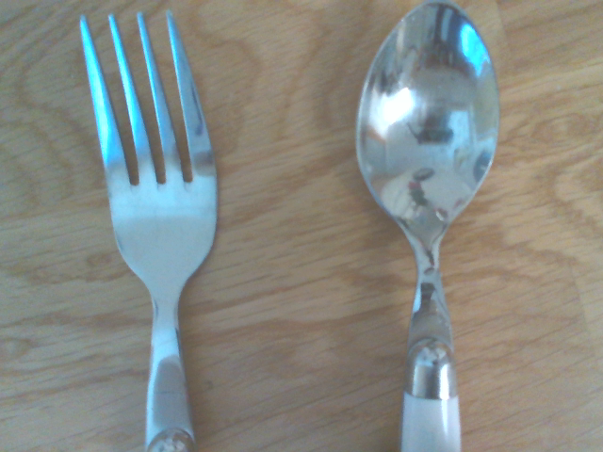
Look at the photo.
Prompt: From where this photo was taken, how far away is pixel column 574, row 152? No need to be exact. Don't use digits.
Response: fifteen centimetres

Prompt: What depth would a depth sensor at the camera report for pixel column 311, row 43? No need to be exact. Don't use digits.
Response: fifteen centimetres

Prompt: How far would I have to move to get from pixel column 311, row 43 to pixel column 496, row 404 in a straight line? No need to be exact. Don't use digits.
Response: ten centimetres

Prompt: Depth to pixel column 397, row 414, please. No need to be exact. Don't use digits.
Response: fifteen centimetres

Prompt: Distance from camera to pixel column 246, row 187: does it exceed 20 centimetres?
Response: no

